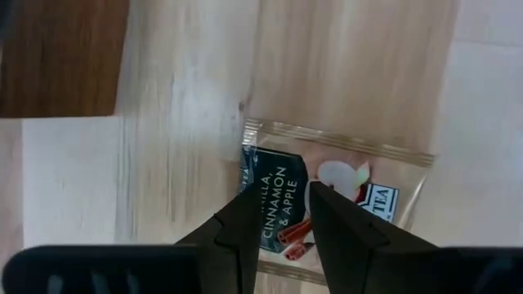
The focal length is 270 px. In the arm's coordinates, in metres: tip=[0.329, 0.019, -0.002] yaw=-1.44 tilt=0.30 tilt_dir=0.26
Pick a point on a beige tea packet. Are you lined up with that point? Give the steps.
Beige tea packet: at (295, 155)
Spot straight below the gripper: (287, 194)
Offset right in the picture ≈ 0.003 m
Offset up in the picture ≈ 0.017 m
Picture right, in the arm's axes = (cos(yaw), sin(yaw)) = (cos(-1.44), sin(-1.44)) = (0.130, -0.991)
Picture up, in the arm's axes = (-sin(yaw), cos(yaw)) = (0.991, 0.130)
Move = offset right · picture right + offset up · picture up = 0.003 · (0.130, -0.991) + 0.017 · (0.991, 0.130) = (0.017, -0.001) m
Target = tip + move = (0.329, 0.019) + (0.017, -0.001) = (0.346, 0.018) m
Length of the move = √(0.017² + (-0.001)²) = 0.017 m
Lined up (within 0.02 m)? 0.017 < 0.02, so yes
